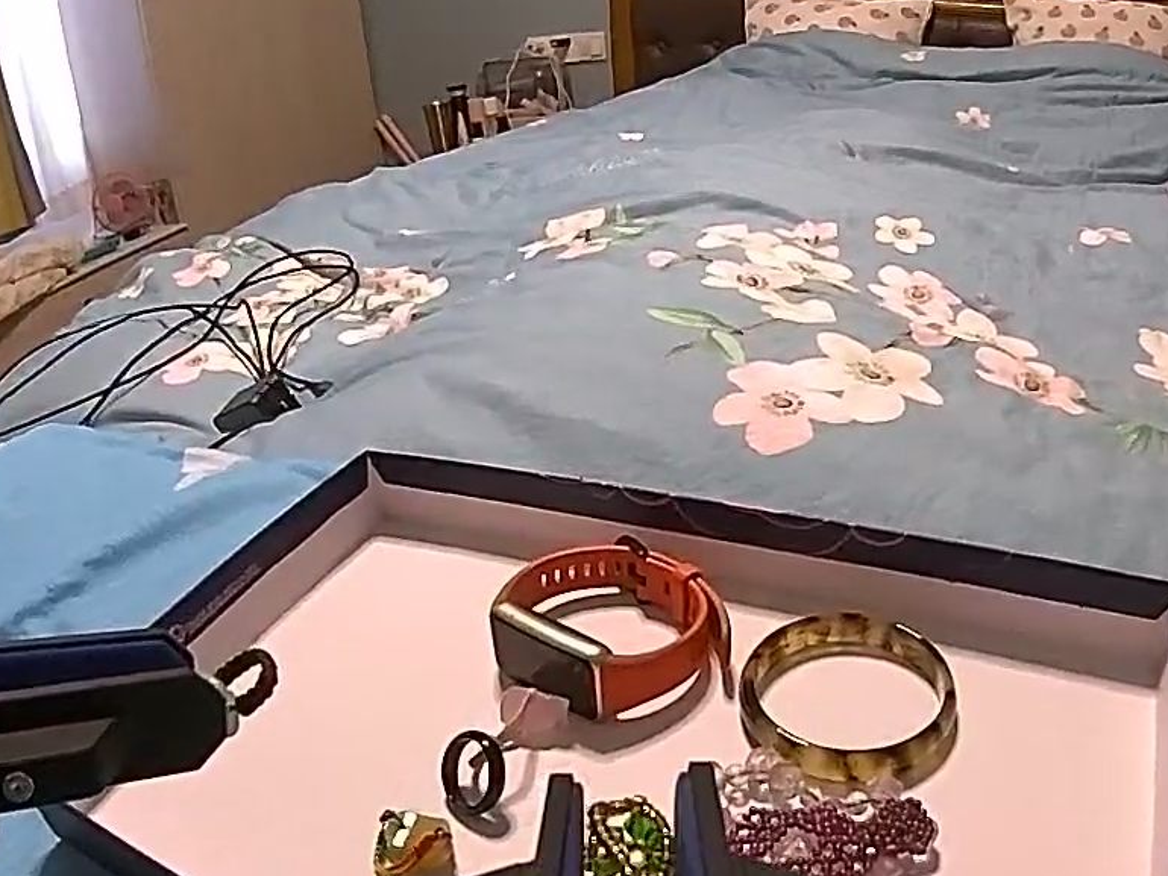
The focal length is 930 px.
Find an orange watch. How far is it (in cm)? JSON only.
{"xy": [602, 684], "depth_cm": 25.5}
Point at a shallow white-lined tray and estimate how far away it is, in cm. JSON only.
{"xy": [1067, 799], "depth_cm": 22.4}
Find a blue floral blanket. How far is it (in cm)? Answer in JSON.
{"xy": [1067, 219], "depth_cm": 96.9}
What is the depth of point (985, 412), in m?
0.533
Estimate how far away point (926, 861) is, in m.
0.215
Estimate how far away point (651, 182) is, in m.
0.974
